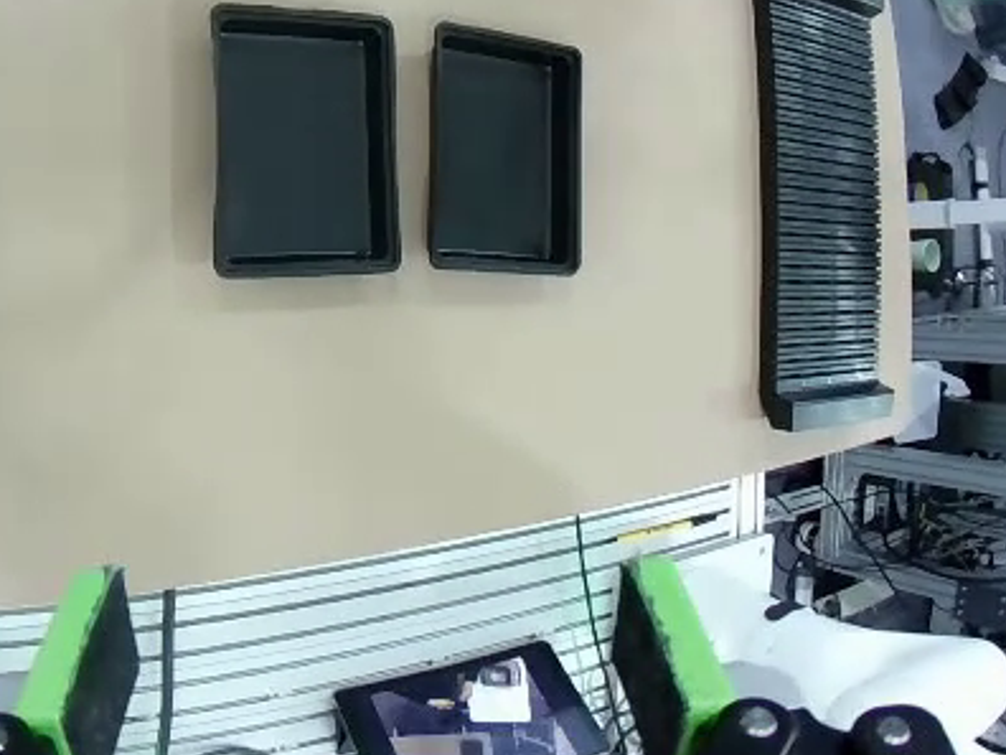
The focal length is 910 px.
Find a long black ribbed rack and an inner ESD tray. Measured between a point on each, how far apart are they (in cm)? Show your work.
Long black ribbed rack: pixel (816, 62), depth ≈ 85.9 cm
Inner ESD tray: pixel (303, 74), depth ≈ 66.0 cm
Difference in the image plane ≈ 52.2 cm
Depth difference = 85.9 - 66.0 = 19.9 cm
Total distance = √(difference in the image plane² + depth difference²) = √(52.2² + 19.9²) = 55.9 cm
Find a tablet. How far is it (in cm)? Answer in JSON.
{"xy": [456, 733], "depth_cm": 81.3}
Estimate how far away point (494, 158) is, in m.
0.726
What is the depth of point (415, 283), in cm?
70.4
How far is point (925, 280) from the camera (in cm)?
228.2
